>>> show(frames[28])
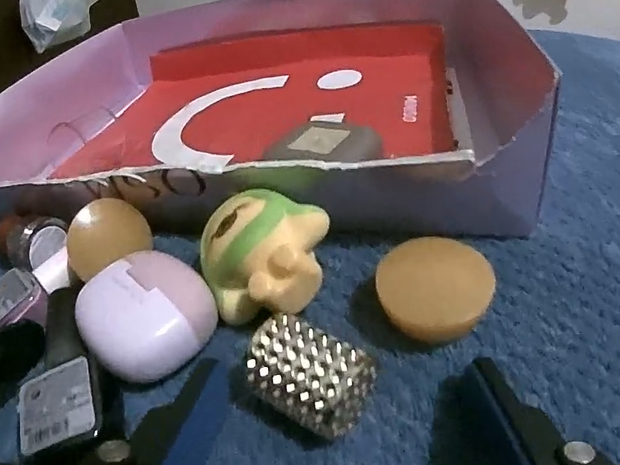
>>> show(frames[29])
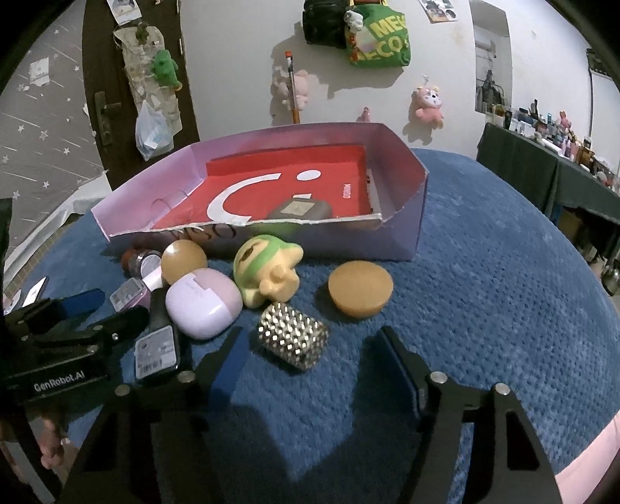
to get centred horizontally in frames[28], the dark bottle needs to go right.
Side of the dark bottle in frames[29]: left.
